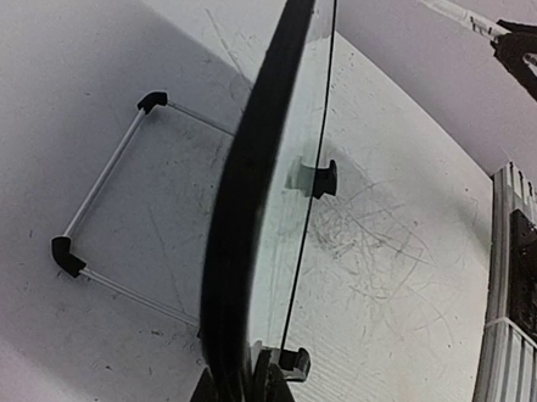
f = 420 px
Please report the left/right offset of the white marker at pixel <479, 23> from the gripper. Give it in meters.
0.132 right
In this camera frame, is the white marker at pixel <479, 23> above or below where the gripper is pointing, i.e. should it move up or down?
up
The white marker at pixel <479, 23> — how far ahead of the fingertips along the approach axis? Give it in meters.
0.155
